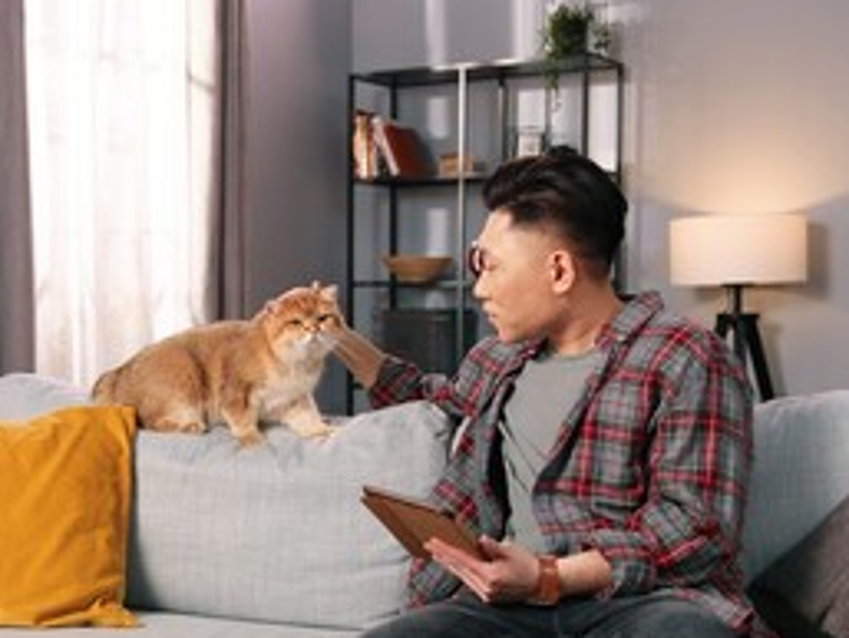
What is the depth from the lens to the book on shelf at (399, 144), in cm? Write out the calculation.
Edges: (389, 119), (413, 178)
Real size across the view ≈ 24.9 cm
Size in pixels = sqrt((413 - 389)^2 + (178 - 119)^2) = 64 px
Focal length ≈ 1420 px
Distance from the camera = focal length * real size / size in pixels = 1420 * 24.9 / 64 = 552.5 cm
